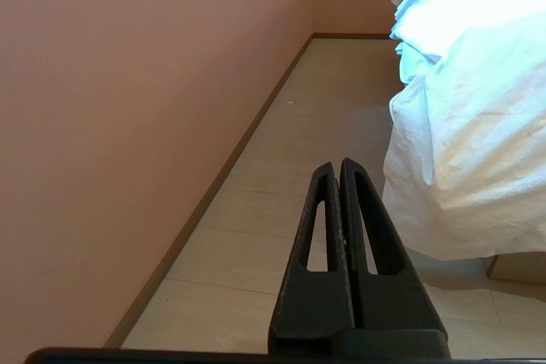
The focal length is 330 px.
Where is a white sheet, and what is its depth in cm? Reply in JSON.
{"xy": [509, 160], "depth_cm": 50.6}
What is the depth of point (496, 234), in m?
0.566
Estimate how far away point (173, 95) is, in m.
0.900
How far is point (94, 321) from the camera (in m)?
0.673
